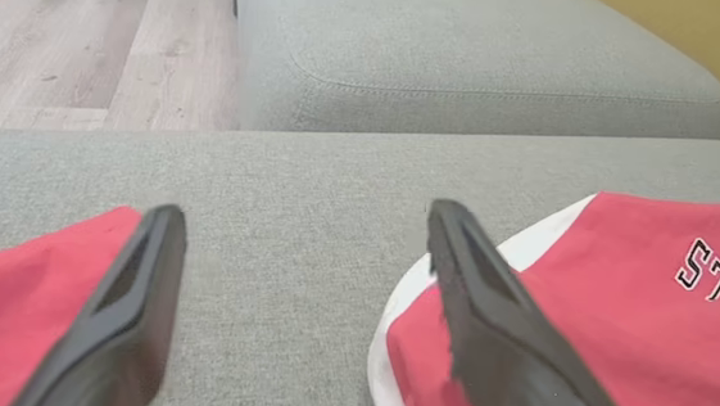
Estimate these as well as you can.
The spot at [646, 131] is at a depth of 72.1 cm.
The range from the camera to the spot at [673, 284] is 28.9 cm.
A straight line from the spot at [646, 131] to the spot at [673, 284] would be 48.2 cm long.
